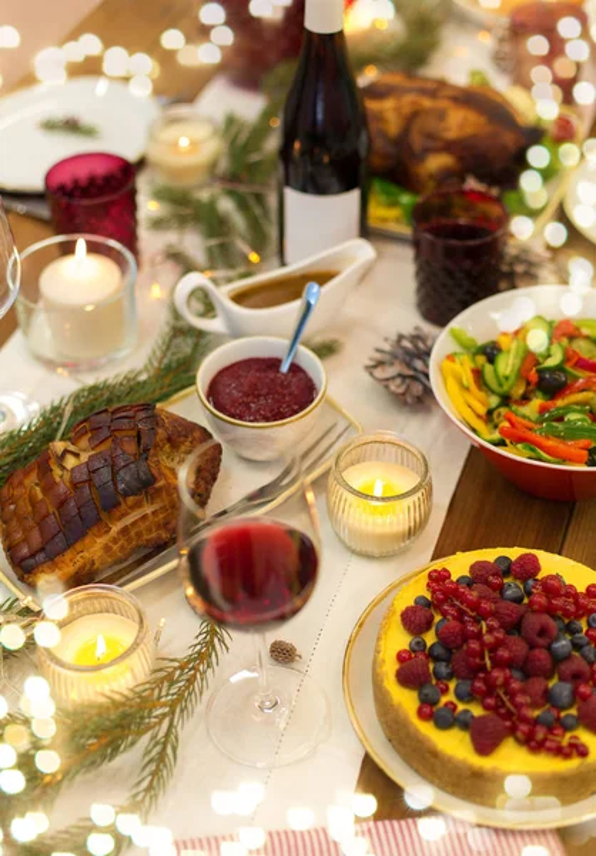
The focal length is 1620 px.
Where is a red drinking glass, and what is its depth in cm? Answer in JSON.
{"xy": [456, 250], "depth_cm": 130.8}
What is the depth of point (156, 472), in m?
1.114
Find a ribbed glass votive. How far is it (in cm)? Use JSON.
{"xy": [379, 494], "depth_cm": 115.4}
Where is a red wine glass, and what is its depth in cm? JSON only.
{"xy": [255, 607], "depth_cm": 95.7}
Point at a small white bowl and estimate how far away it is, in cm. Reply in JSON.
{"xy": [260, 431], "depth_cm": 109.1}
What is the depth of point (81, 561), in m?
1.099
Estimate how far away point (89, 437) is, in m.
1.141
